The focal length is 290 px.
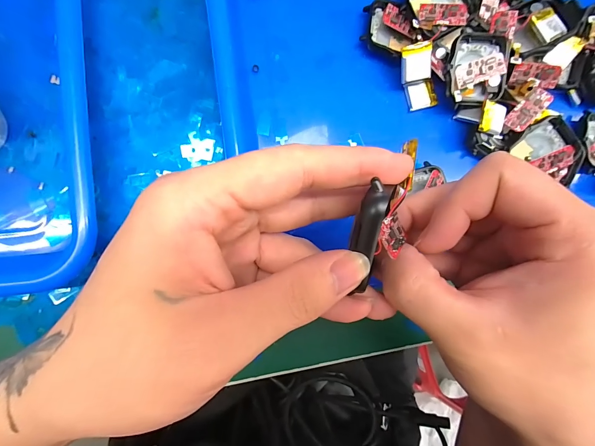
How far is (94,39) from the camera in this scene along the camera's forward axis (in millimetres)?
185

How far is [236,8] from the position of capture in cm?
19.3

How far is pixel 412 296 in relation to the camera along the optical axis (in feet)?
0.375

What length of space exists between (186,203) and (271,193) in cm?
2.6

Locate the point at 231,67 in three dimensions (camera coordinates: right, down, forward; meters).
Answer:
(-0.038, -0.091, 0.172)

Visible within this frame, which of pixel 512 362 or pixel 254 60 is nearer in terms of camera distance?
pixel 512 362

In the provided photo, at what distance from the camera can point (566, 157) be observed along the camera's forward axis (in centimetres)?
20.1

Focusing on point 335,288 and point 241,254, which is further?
point 241,254

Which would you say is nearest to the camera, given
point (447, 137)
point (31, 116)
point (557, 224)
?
point (557, 224)

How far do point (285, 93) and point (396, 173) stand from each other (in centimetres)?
12.7

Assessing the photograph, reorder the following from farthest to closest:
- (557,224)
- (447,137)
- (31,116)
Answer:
1. (447,137)
2. (31,116)
3. (557,224)

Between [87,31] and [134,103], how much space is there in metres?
0.052

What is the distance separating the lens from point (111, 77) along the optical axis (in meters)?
0.186

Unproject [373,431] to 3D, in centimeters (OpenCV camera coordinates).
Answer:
(6.9, 19.0, 26.8)

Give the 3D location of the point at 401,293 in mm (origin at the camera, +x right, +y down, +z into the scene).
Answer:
(41, 28, 115)

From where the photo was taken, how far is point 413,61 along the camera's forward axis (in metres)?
0.191

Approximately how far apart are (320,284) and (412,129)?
0.164 metres

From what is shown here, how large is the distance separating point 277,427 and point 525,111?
32.4 centimetres

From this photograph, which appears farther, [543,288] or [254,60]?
[254,60]

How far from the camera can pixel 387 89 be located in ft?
0.681

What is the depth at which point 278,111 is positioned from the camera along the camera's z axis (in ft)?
0.652

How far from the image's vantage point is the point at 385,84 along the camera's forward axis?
8.16 inches
